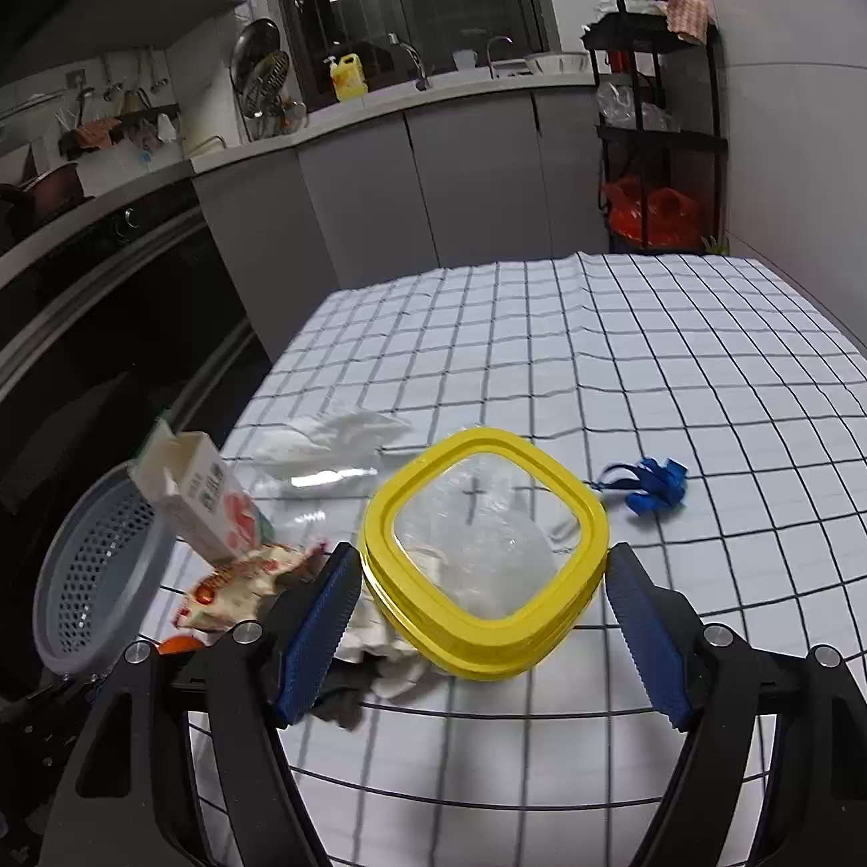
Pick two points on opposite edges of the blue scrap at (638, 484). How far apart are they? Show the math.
Actual size: about 3.3 cm
Endpoints: (636, 516), (641, 458)
Apparent size = sqrt((641 - 636)^2 + (516 - 458)^2) = 58 px
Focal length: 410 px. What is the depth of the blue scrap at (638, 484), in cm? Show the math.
Depth = focal length * actual size / apparent size = 410 * 3.3 / 58 = 23.3 cm
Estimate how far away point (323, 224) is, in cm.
108.7
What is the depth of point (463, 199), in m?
1.034
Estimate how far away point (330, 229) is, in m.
1.104
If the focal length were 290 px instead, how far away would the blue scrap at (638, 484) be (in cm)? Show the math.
Depth = focal length * actual size / apparent size = 290 * 3.3 / 58 = 16.5 cm
